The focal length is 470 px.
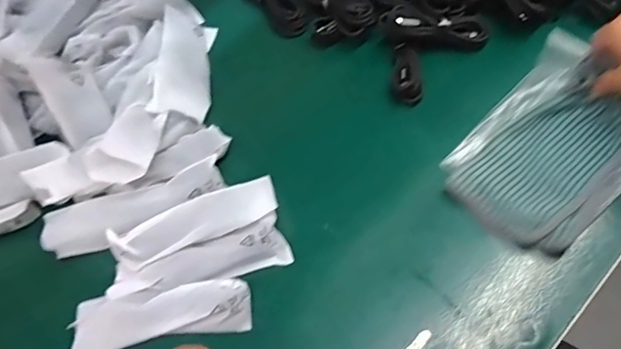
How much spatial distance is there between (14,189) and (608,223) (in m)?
0.541

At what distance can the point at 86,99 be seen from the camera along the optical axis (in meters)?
0.515

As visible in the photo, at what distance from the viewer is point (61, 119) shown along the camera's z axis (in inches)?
19.87

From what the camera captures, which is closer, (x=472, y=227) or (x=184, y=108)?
(x=472, y=227)

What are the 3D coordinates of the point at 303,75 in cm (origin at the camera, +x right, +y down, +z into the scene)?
(-0.2, -11.1, 55.7)

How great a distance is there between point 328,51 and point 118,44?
0.738 ft

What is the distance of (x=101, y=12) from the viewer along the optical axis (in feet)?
1.867

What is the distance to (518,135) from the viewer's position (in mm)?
433

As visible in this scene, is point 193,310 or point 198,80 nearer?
point 193,310

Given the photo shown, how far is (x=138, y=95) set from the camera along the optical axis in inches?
19.84

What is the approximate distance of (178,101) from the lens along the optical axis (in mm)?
491

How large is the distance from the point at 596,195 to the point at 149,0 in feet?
1.684

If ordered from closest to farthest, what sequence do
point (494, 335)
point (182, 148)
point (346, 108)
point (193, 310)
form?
point (494, 335)
point (193, 310)
point (182, 148)
point (346, 108)

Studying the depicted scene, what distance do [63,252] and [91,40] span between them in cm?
23.1

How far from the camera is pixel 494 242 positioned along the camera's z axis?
0.398 metres

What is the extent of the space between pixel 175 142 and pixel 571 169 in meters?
0.380

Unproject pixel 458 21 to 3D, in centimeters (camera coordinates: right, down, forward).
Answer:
(15.9, -16.2, 49.3)

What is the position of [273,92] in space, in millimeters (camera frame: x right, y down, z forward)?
(-36, -91, 558)

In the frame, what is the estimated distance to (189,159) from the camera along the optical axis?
0.482 meters

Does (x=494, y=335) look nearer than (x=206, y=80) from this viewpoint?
Yes

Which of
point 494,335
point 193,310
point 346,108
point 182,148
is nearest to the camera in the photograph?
point 494,335

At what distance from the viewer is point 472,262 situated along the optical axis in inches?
15.63

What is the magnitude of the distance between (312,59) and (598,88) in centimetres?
30.3
